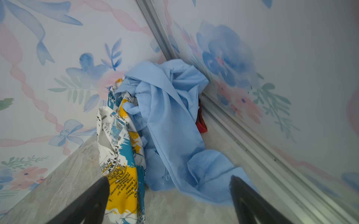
how far is the light blue cloth at pixel (170, 116) in front of gripper along the direction its pointing
19.2 cm
Sighting down the gripper, is the light blue cloth at pixel (170, 116) within 3 cm of that line?
no
